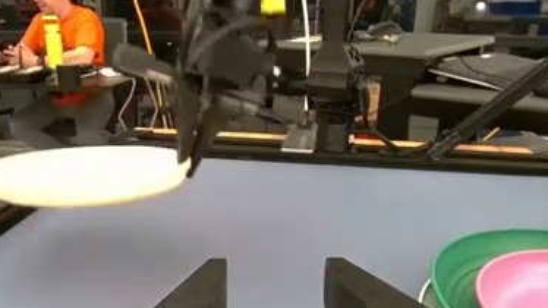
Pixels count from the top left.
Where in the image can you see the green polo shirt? Green polo shirt not found.
